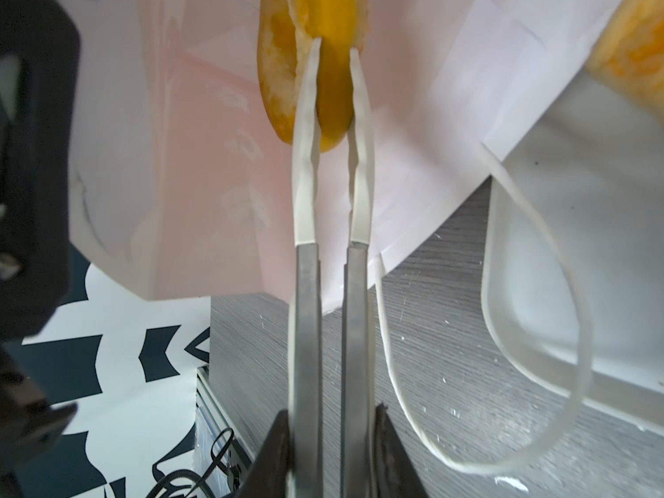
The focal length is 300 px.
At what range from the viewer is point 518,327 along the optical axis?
0.474 ft

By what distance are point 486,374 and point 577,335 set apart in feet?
0.16

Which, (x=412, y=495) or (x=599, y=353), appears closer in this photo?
(x=412, y=495)

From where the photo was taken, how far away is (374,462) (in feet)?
0.25

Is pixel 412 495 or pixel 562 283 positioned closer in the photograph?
pixel 412 495

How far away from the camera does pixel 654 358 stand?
0.364 feet

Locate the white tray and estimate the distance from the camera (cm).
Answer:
[660,244], 11.0 cm

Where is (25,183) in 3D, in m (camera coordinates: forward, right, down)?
(0.082, -0.084, -0.017)

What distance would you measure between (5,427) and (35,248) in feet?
0.15

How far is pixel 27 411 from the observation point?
83mm

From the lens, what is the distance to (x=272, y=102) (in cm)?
13.6

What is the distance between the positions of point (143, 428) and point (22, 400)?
0.63m

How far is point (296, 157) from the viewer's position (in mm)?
99

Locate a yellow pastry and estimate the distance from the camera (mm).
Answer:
(330, 79), 122 mm

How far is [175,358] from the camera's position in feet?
1.96

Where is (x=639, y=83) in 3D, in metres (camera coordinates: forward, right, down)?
(0.092, 0.094, -0.047)

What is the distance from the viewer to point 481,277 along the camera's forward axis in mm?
164
